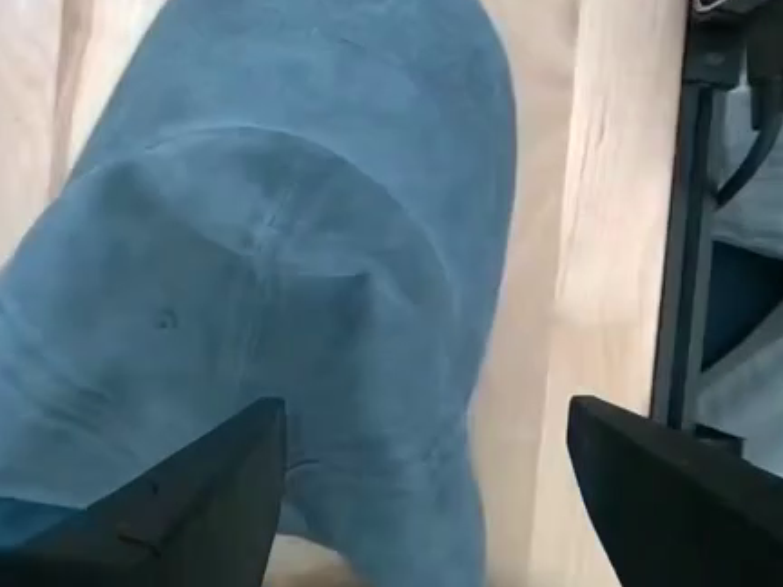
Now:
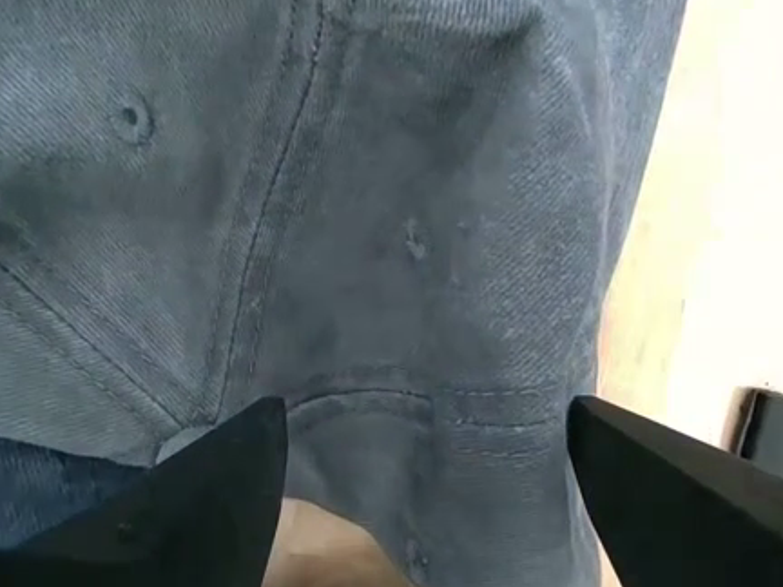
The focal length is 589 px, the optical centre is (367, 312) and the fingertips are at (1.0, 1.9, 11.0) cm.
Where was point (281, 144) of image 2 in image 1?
[252, 317]
